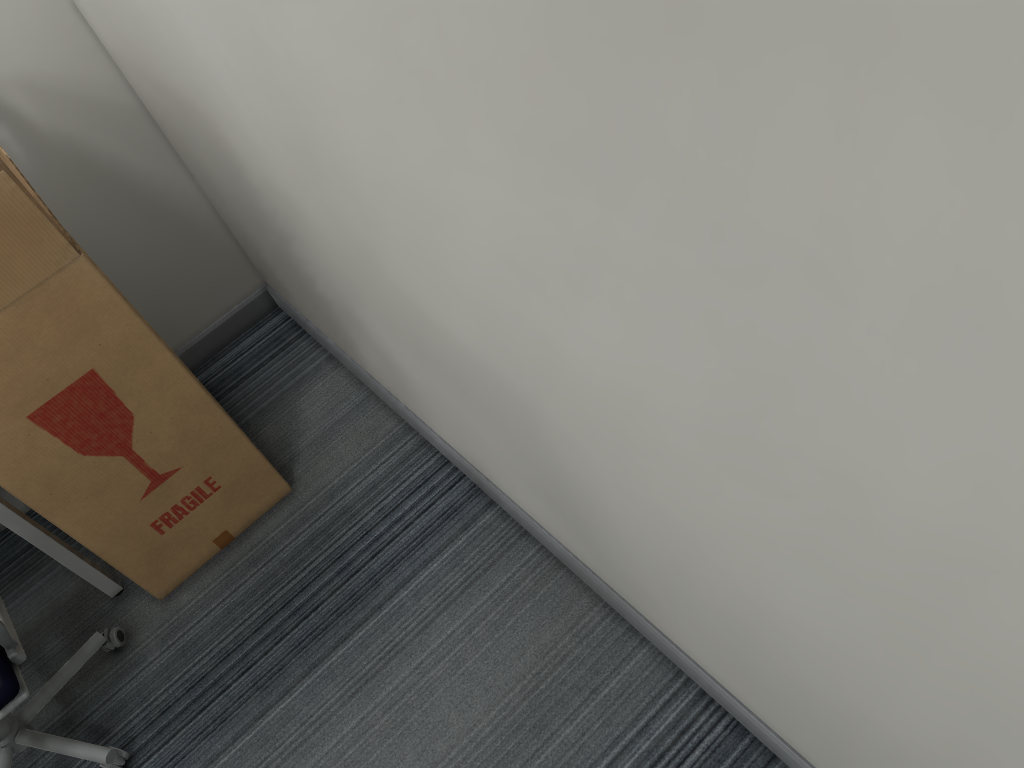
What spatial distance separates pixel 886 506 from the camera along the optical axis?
75.5cm

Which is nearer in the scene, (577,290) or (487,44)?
(487,44)

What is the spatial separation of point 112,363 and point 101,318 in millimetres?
119

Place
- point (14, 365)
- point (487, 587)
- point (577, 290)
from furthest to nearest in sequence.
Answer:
1. point (487, 587)
2. point (14, 365)
3. point (577, 290)

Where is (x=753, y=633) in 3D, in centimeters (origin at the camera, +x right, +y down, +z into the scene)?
(38.0, 39.3, 131.9)

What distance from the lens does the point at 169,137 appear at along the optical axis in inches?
96.21

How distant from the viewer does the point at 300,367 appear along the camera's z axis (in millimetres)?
2783

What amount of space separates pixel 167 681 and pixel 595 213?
1934mm

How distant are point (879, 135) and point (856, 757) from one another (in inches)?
46.57

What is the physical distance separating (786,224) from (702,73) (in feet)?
0.40

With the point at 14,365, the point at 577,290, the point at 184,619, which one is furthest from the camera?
the point at 184,619

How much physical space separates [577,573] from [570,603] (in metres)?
0.07

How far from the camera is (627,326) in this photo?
918 millimetres

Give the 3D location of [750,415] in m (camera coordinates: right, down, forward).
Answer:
(0.238, 0.032, 0.838)

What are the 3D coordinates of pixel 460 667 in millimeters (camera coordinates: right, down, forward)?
(-123, 676, 1998)

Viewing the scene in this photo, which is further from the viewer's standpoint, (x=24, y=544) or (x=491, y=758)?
(x=24, y=544)

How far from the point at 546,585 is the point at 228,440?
92.0cm

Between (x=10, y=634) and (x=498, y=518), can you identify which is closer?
(x=10, y=634)

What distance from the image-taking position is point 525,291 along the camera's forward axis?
108.3cm

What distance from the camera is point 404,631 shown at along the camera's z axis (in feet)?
6.87

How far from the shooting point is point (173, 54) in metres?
1.70

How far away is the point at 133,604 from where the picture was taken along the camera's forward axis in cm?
236.3

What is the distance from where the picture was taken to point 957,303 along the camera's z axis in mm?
526
